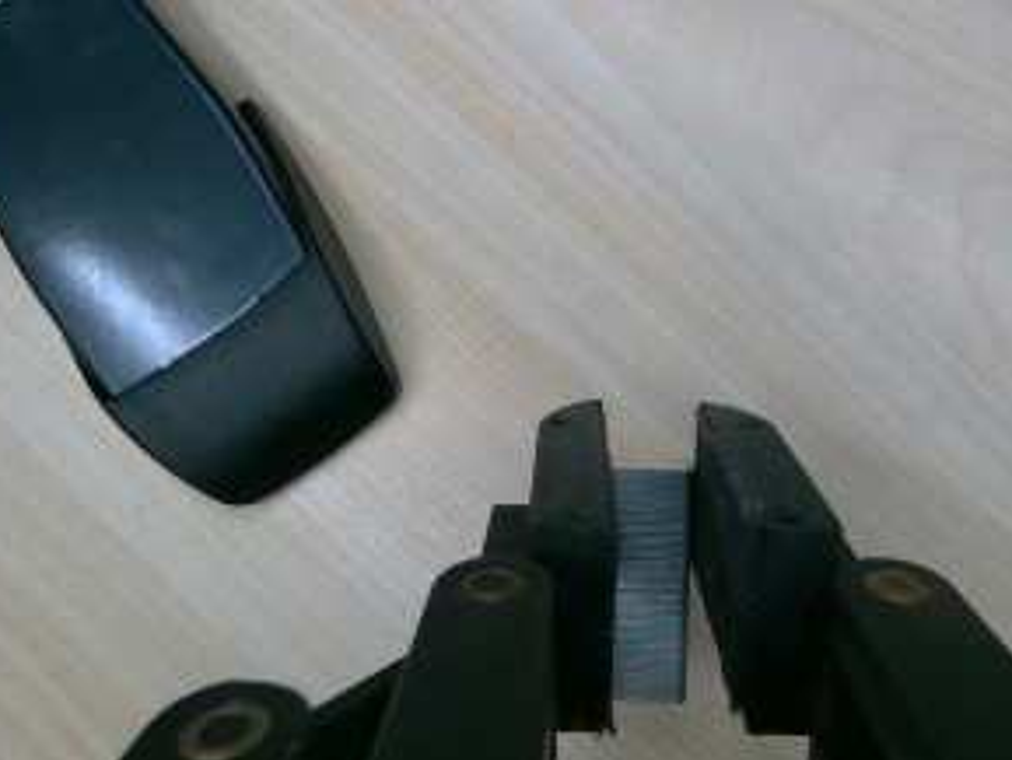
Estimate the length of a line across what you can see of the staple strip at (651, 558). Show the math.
Physical span ≈ 3.0 cm
Edges: (651, 471), (651, 702)
Span in the image = 702 − 471 = 231 px
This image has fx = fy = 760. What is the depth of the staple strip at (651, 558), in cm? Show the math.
Depth = focal length × physical span / span in the image = 760 × 3.0 / 231 = 9.9 cm
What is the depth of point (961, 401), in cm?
13.0
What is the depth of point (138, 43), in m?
0.131
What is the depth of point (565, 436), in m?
0.095
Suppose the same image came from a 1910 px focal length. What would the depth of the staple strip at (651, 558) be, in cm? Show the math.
Depth = focal length × physical span / span in the image = 1910 × 3.0 / 231 = 24.8 cm
